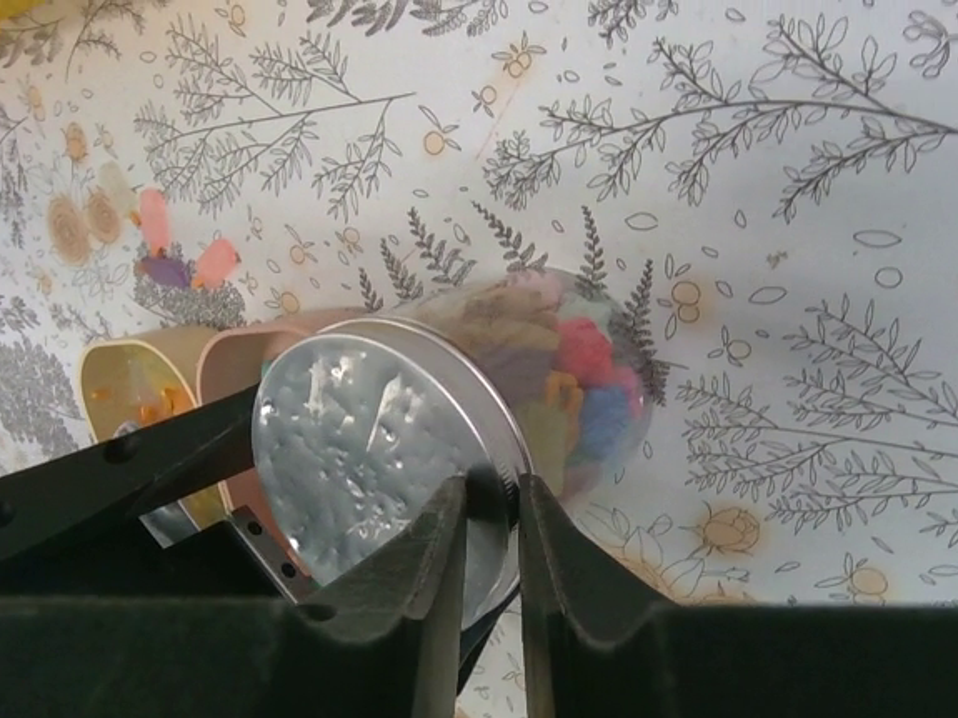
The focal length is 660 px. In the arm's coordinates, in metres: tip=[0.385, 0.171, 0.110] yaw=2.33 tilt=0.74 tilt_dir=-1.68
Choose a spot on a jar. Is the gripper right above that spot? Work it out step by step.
Jar: at (495, 382)
Going straight down, the gripper lands at: (555, 444)
Gap right in the picture ≈ -0.005 m
Gap up in the picture ≈ 0.023 m
Picture right, in the arm's axes = (cos(yaw), sin(yaw)) = (cos(2.33), sin(2.33)) = (-0.688, 0.725)
Picture up, in the arm's axes = (-sin(yaw), cos(yaw)) = (-0.725, -0.688)
Move = gap right × picture right + gap up × picture up = -0.005 × (-0.688, 0.725) + 0.023 × (-0.725, -0.688) = (-0.013, -0.019) m
Goal = tip + move = (0.385, 0.171) + (-0.013, -0.019) = (0.372, 0.152) m
Length of the move = √((-0.013)² + (-0.019)²) = 0.023 m
Lined up (within 0.02 m)? 0.023 ≥ 0.02, so no
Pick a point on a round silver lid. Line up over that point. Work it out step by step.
Round silver lid: at (374, 412)
Going straight down, the gripper lands at: (555, 444)
Gap right in the picture ≈ -0.032 m
Gap up in the picture ≈ 0.015 m
Picture right, in the arm's axes = (cos(yaw), sin(yaw)) = (cos(2.33), sin(2.33)) = (-0.688, 0.725)
Picture up, in the arm's axes = (-sin(yaw), cos(yaw)) = (-0.725, -0.688)
Move = gap right × picture right + gap up × picture up = -0.032 × (-0.688, 0.725) + 0.015 × (-0.725, -0.688) = (0.011, -0.034) m
Goal = tip + move = (0.385, 0.171) + (0.011, -0.034) = (0.396, 0.137) m
Length of the move = √(0.011² + (-0.034)²) = 0.036 m
Lined up before moving (within 0.02 m)? 0.036 ≥ 0.02, so no
